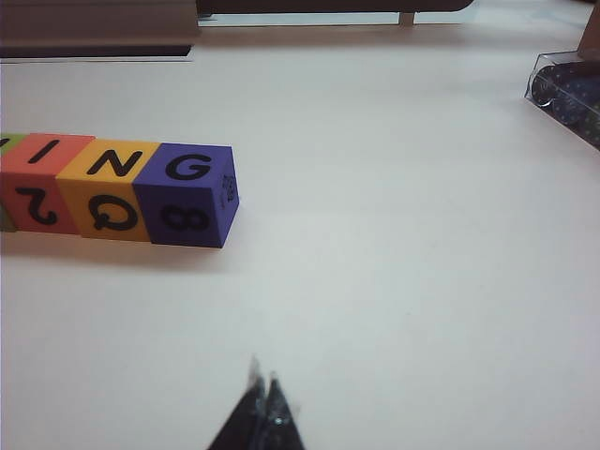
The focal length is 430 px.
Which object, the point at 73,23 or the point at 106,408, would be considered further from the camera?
the point at 73,23

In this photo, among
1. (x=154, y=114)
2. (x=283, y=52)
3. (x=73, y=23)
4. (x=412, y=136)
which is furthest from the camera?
(x=73, y=23)

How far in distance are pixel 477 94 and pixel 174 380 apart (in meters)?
0.44

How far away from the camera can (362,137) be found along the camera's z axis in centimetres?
41.5

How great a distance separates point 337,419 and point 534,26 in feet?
2.38

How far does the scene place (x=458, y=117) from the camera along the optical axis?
446 mm

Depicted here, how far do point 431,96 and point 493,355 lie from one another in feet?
1.11

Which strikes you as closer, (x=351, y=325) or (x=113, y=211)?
(x=351, y=325)

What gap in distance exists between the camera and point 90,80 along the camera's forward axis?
20.88 inches

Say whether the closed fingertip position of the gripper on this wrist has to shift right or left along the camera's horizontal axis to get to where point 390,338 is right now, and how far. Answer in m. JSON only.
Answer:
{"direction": "right", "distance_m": 0.057}

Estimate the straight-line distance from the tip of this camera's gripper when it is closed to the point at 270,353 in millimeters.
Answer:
142

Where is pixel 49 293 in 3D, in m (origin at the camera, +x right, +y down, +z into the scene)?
(-0.159, 0.044, 0.267)

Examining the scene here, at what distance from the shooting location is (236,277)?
27.6cm

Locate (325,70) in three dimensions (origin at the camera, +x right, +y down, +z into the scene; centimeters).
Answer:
(2.6, -19.6, 54.8)

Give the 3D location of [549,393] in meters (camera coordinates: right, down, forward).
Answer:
(0.123, 0.085, 0.215)

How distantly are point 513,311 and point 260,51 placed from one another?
49.8cm

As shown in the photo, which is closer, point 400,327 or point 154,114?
point 400,327

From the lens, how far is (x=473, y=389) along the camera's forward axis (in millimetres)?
217

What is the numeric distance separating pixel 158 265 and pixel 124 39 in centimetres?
50.9

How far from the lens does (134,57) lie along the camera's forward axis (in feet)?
1.94

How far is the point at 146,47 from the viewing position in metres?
0.62

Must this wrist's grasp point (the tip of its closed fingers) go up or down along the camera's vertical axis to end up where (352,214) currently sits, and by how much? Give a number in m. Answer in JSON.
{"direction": "up", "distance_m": 0.044}

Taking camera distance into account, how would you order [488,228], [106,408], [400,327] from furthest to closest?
[488,228] > [400,327] > [106,408]

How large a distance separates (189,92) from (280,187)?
0.23 meters

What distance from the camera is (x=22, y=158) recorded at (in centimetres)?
28.9

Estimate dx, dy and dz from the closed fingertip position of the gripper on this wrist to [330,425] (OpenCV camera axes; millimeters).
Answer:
(21, 58, 108)

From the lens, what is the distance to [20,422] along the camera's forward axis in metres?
0.20
